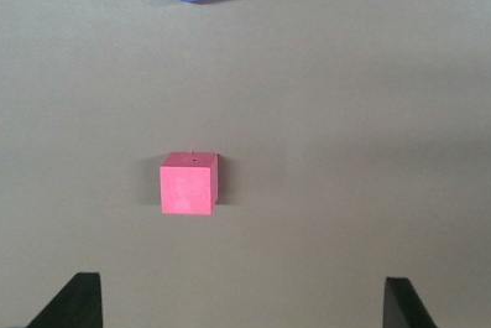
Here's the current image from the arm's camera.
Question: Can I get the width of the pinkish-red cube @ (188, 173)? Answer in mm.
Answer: 65 millimetres

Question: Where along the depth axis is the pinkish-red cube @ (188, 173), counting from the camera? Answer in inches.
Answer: 22.2 inches

